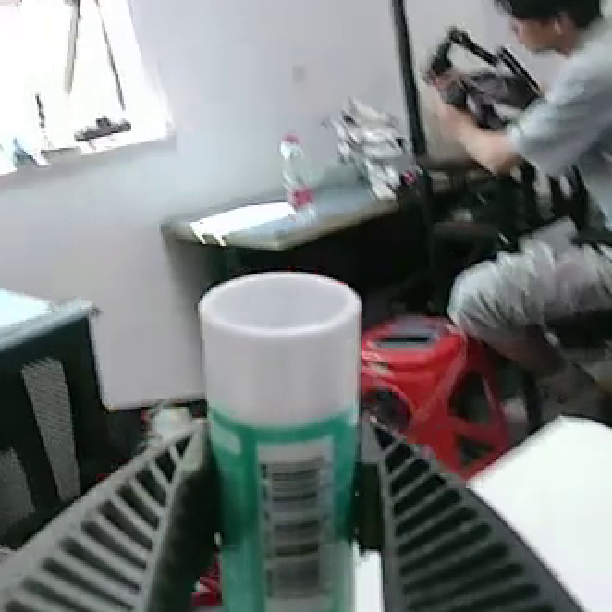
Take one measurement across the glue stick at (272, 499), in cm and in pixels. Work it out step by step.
Real span ≈ 1.8 cm
Edges: (222, 499), (352, 499)
Apparent span = 352 - 222 = 130 px
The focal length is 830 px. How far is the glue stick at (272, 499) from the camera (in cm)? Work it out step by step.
Depth = focal length · real span / apparent span = 830 · 1.8 / 130 = 11.5 cm
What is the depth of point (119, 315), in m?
2.510
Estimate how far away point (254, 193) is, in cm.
277.3
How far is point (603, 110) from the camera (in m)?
1.797
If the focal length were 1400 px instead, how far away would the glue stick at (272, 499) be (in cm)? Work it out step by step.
Depth = focal length · real span / apparent span = 1400 · 1.8 / 130 = 19.4 cm
